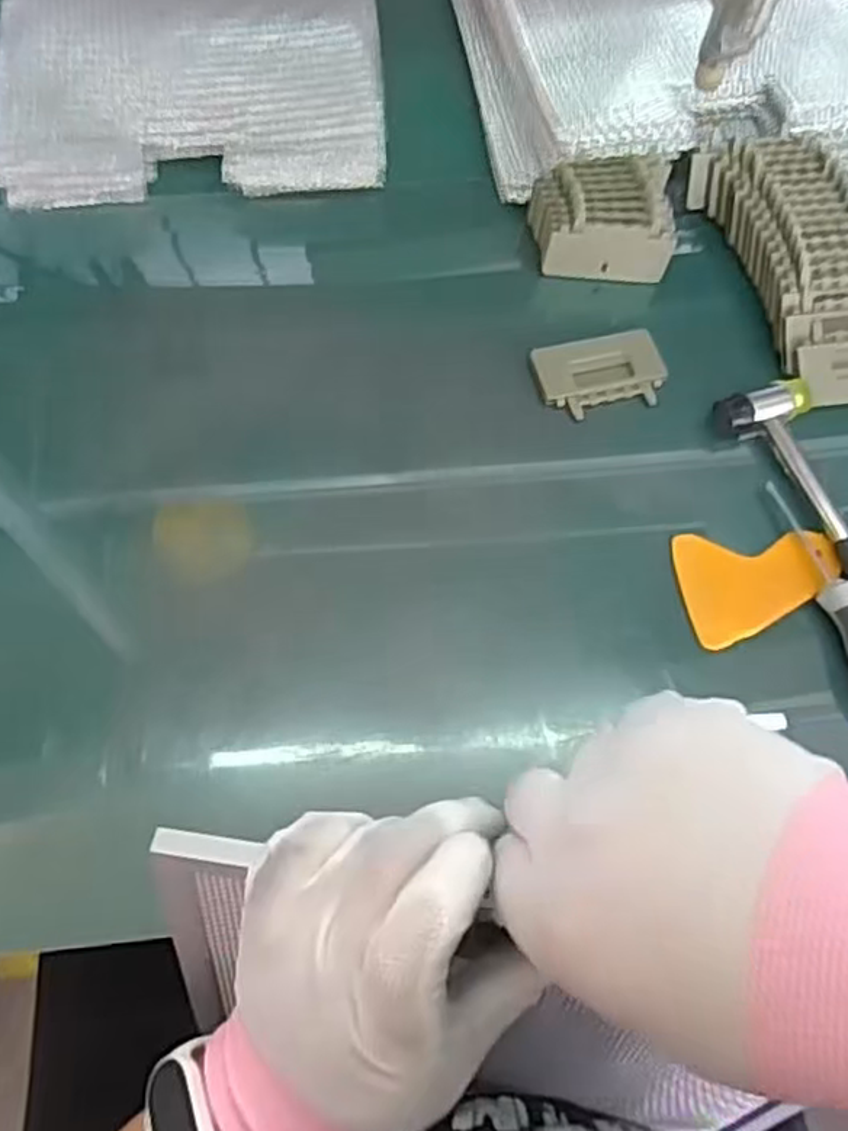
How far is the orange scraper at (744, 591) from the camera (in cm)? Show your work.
Edges: (674, 574), (838, 574)
Actual span ~ 9.9 cm
Span in the image = 838 - 674 = 164 px
Focal length ~ 880 px
Distance from the camera = focal length * actual span / span in the image = 880 * 9.9 / 164 = 53.1 cm
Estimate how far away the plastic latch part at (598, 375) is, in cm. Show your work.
Edges: (538, 388), (665, 363)
Actual span ~ 8.8 cm
Span in the image = sqrt((665 - 538)**2 + (388 - 363)**2) = 129 px
Distance from the camera = focal length * actual span / span in the image = 880 * 8.8 / 129 = 60.0 cm
